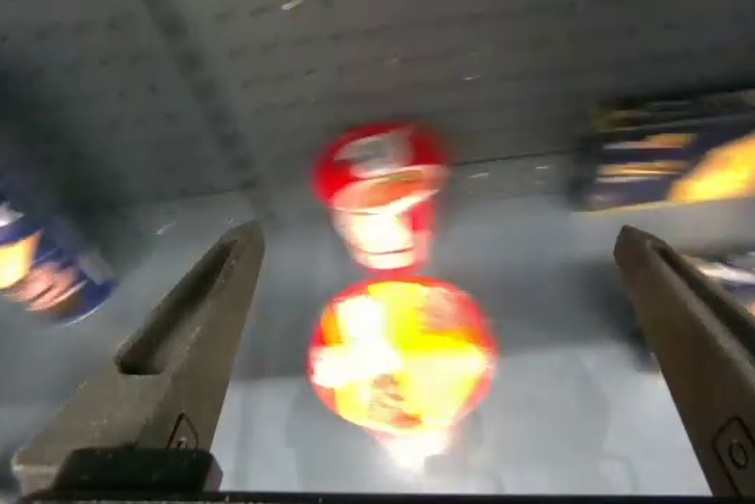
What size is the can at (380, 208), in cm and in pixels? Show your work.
True size: about 13.4 cm
Endpoints: (380, 124), (380, 270)
Size in the image = 270 - 124 = 146 px
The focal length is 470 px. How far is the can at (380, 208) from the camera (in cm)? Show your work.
Depth = focal length * true size / size in the image = 470 * 13.4 / 146 = 43.1 cm
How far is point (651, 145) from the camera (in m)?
0.43
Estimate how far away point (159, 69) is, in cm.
35.7
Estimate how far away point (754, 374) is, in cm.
7.7
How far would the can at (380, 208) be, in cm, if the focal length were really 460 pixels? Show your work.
Depth = focal length * true size / size in the image = 460 * 13.4 / 146 = 42.2 cm
